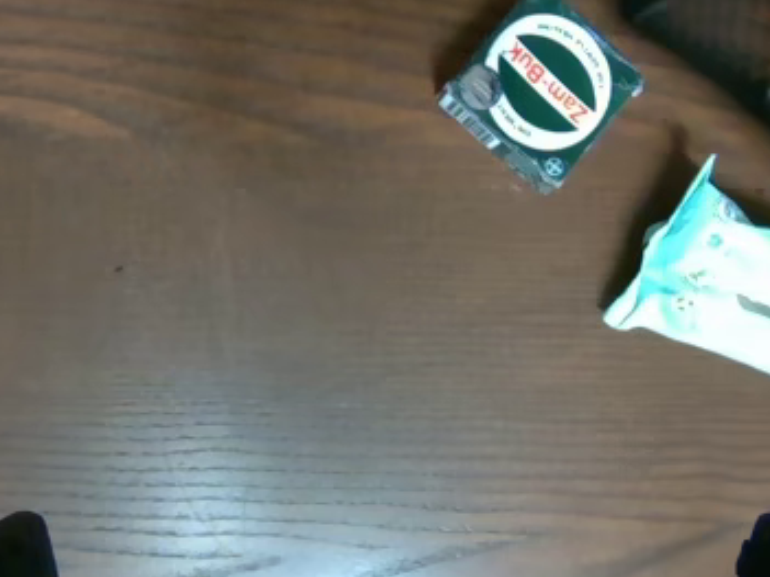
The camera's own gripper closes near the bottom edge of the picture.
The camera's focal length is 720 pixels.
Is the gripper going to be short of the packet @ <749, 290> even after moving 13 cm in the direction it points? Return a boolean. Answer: true
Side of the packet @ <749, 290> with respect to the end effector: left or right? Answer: right
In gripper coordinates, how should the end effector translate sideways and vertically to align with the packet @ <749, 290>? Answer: right: 15.5 cm and down: 5.7 cm
